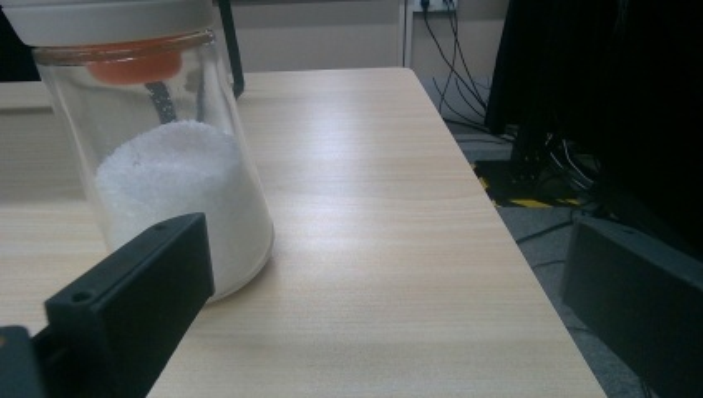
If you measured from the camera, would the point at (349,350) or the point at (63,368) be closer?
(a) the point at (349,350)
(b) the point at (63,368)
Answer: b
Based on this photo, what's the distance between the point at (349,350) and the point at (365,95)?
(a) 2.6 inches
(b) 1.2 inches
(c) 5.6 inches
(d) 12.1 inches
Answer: d
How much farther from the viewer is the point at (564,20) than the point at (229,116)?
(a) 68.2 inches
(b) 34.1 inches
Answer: b
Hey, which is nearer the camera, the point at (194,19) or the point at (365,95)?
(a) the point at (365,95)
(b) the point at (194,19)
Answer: b
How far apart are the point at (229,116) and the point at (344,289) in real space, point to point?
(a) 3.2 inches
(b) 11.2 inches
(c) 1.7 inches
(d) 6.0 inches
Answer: a
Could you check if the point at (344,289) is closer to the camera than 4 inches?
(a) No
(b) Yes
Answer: a
